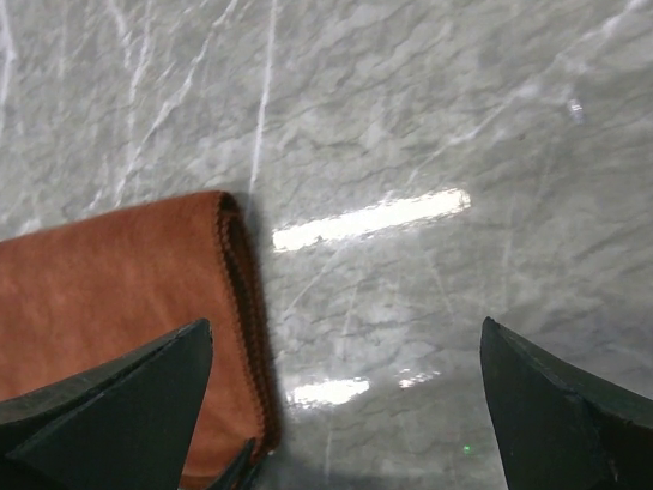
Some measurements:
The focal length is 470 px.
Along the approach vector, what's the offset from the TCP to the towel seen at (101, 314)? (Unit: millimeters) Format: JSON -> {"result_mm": 97}
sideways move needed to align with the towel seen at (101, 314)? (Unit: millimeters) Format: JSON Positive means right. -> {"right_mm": -169}
